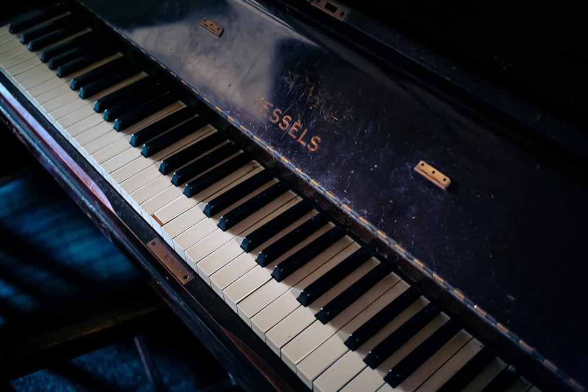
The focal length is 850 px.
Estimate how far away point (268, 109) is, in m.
0.89
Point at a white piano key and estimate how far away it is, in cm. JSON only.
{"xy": [320, 359], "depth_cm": 80.2}
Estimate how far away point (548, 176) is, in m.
0.75
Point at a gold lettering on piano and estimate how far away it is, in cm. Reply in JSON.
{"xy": [289, 124], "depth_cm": 87.7}
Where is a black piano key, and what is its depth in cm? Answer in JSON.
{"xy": [401, 335], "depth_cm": 81.2}
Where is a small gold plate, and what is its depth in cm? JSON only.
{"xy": [170, 261], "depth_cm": 89.6}
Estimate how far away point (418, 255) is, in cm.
79.4
